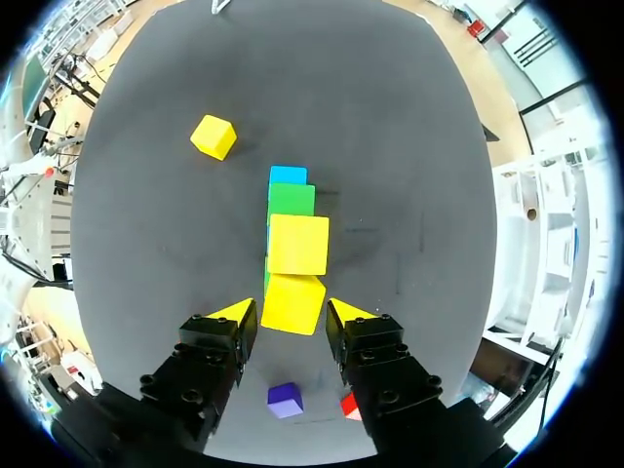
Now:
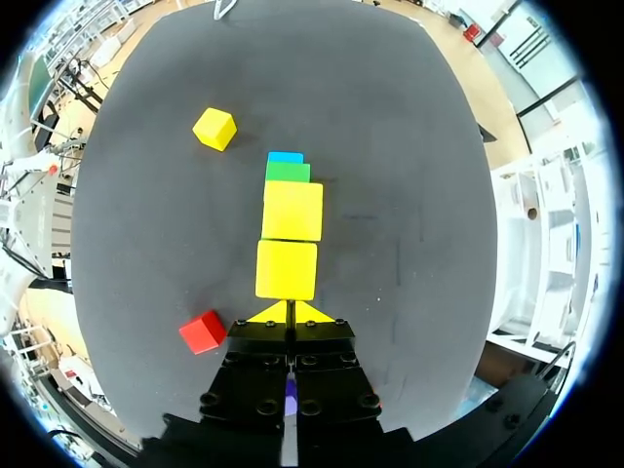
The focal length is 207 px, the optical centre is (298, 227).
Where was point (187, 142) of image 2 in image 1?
[185, 150]
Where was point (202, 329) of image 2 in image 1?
hidden
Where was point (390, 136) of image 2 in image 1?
[394, 143]
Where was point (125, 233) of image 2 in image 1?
[125, 244]
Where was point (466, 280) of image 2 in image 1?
[463, 287]
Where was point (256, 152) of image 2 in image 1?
[257, 161]
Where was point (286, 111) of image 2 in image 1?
[287, 117]
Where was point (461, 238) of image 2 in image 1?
[461, 247]
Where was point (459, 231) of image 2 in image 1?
[459, 240]
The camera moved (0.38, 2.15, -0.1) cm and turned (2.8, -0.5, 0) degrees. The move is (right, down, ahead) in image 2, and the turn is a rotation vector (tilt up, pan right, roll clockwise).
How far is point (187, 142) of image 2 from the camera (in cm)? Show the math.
Same point in image 1: (185, 150)
Lens distortion: too large to triangulate
Depth ≈ 19.3 cm
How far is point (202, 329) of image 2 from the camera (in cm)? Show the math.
Same point in image 1: hidden, so can't triangulate
Depth ≈ 15.0 cm
